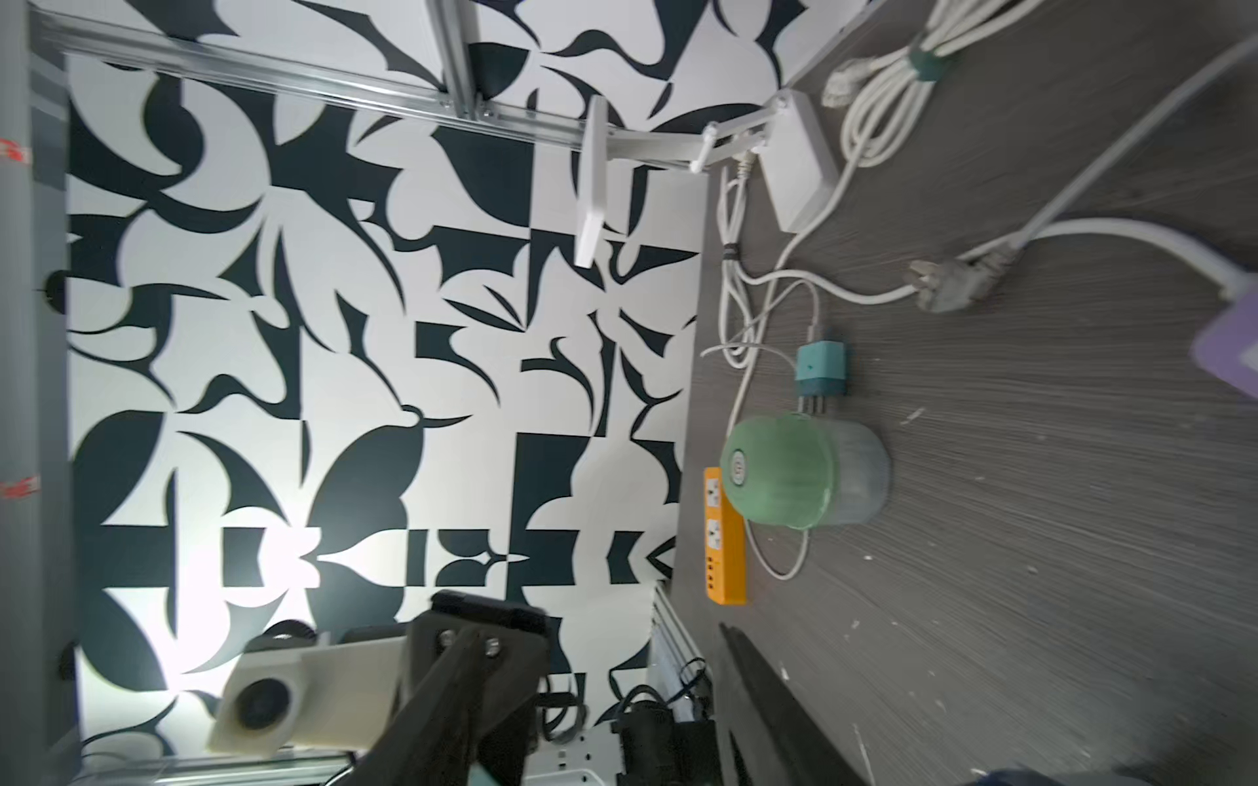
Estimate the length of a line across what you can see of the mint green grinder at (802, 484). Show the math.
Physical size ≈ 8.2 cm
Opposite edges: (796, 528), (813, 418)
Apparent size = √((813 − 796)² + (528 − 418)²) = 111 px
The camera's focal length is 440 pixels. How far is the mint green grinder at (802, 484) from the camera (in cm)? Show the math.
Depth = focal length × physical size / apparent size = 440 × 8.2 / 111 = 32.5 cm
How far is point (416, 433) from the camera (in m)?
0.732
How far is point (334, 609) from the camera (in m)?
0.739
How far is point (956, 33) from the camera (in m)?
0.294
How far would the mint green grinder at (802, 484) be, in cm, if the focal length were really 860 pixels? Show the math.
Depth = focal length × physical size / apparent size = 860 × 8.2 / 111 = 63.5 cm
